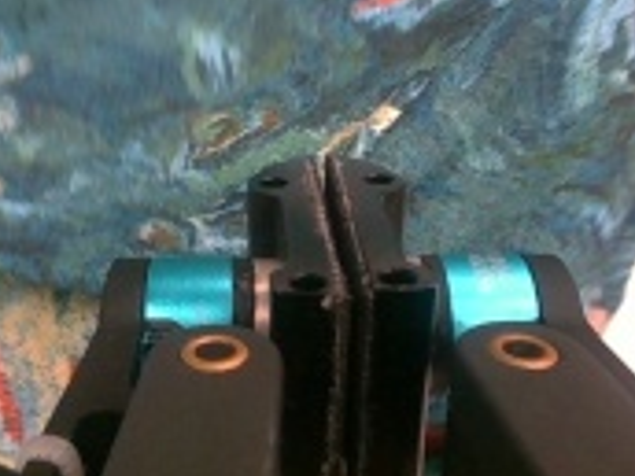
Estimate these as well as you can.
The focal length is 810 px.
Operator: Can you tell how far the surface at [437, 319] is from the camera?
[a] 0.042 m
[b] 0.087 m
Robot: [b] 0.087 m
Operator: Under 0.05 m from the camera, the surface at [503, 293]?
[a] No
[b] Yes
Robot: [a] No
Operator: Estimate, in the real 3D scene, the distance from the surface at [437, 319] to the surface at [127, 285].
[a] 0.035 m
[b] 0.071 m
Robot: [a] 0.035 m
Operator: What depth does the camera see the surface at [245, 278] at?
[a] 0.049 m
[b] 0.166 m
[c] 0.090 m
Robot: [c] 0.090 m
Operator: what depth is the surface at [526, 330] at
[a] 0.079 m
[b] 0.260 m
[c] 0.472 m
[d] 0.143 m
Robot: [a] 0.079 m
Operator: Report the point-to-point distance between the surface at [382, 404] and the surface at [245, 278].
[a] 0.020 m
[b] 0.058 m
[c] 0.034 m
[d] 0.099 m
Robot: [a] 0.020 m
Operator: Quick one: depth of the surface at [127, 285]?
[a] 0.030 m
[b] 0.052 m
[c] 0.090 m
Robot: [c] 0.090 m
